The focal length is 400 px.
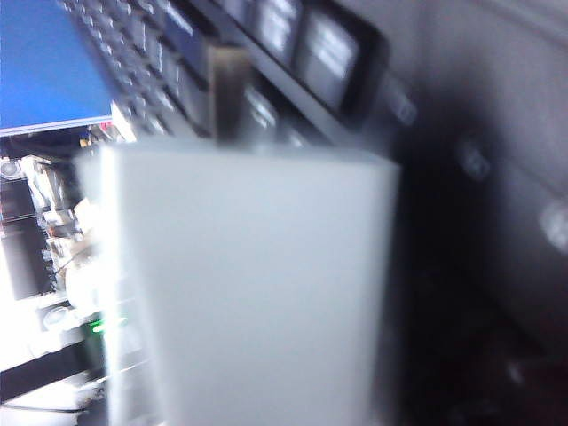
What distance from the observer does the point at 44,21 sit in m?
0.456

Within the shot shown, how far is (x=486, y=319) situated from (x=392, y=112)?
4.0 centimetres

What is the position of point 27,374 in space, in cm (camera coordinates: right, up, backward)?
(-26.2, -16.3, -40.4)

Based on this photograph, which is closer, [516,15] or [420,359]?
[516,15]

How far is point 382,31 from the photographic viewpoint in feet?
0.234

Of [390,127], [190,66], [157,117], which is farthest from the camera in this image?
[157,117]

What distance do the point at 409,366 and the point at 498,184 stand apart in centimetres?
4.9

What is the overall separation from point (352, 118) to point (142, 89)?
5.82 inches

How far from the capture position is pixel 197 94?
14.2 cm

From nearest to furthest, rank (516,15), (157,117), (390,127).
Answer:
(516,15) → (390,127) → (157,117)

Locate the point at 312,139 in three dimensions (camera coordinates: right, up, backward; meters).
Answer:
(0.006, 0.017, -0.095)

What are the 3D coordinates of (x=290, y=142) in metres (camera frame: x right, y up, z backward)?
(0.000, 0.018, -0.102)

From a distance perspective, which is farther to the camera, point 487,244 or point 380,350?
point 380,350

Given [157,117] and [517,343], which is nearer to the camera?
[517,343]

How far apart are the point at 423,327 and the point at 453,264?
0.058 ft

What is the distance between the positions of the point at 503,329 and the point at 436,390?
2.6 centimetres

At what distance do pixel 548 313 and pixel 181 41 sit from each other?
133 millimetres

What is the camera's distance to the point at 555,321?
0.199 feet

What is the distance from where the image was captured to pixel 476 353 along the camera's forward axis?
75mm

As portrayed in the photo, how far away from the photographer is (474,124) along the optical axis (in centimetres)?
6.2

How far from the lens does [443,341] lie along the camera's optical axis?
81 mm

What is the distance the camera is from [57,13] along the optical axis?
461 mm

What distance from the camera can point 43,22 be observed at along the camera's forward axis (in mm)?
456
